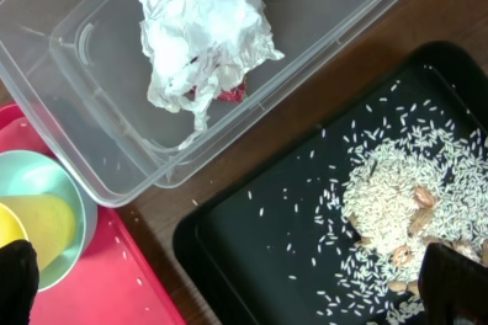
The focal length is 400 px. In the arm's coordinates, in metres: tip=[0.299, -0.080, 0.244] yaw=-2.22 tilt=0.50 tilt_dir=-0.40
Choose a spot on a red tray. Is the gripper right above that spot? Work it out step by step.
Red tray: pixel (110, 300)
Spot straight below the gripper: (268, 170)
Offset right in the image ≈ -0.145 m
Offset up in the image ≈ -0.122 m
Image right, in the arm's axes = (cos(yaw), sin(yaw)) = (cos(-2.22), sin(-2.22)) = (-0.605, -0.797)
Image up, in the arm's axes = (-sin(yaw), cos(yaw)) = (0.797, -0.605)
Move = offset right * image right + offset up * image up = -0.145 * (-0.605, -0.797) + (-0.122) * (0.797, -0.605) = (-0.010, 0.189) m
New position = tip + move = (0.299, -0.080) + (-0.010, 0.189) = (0.289, 0.109) m
Length of the move = sqrt((-0.010)^2 + 0.189^2) = 0.189 m
Lined up (within 0.02 m)? 0.189 >= 0.02, so no
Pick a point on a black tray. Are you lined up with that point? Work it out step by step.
Black tray: pixel (229, 243)
Spot straight below the gripper: (268, 170)
Offset right in the image ≈ -0.034 m
Offset up in the image ≈ -0.065 m
Image right, in the arm's axes = (cos(yaw), sin(yaw)) = (cos(-2.22), sin(-2.22)) = (-0.605, -0.797)
Image up, in the arm's axes = (-sin(yaw), cos(yaw)) = (0.797, -0.605)
Move = offset right * image right + offset up * image up = -0.034 * (-0.605, -0.797) + (-0.065) * (0.797, -0.605) = (-0.031, 0.066) m
New position = tip + move = (0.299, -0.080) + (-0.031, 0.066) = (0.268, -0.014) m
Length of the move = sqrt((-0.031)^2 + 0.066^2) = 0.073 m
Lined up (within 0.02 m)? 0.073 >= 0.02, so no
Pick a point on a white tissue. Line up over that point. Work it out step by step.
White tissue: pixel (205, 25)
Spot straight below the gripper: (268, 170)
Offset right in the image ≈ -0.046 m
Offset up in the image ≈ 0.116 m
Image right, in the arm's axes = (cos(yaw), sin(yaw)) = (cos(-2.22), sin(-2.22)) = (-0.605, -0.797)
Image up, in the arm's axes = (-sin(yaw), cos(yaw)) = (0.797, -0.605)
Move = offset right * image right + offset up * image up = -0.046 * (-0.605, -0.797) + 0.116 * (0.797, -0.605) = (0.120, -0.034) m
New position = tip + move = (0.299, -0.080) + (0.120, -0.034) = (0.419, -0.114) m
Length of the move = sqrt(0.120^2 + (-0.034)^2) = 0.125 m
Lined up already (within 0.02 m)? 0.125 >= 0.02, so no
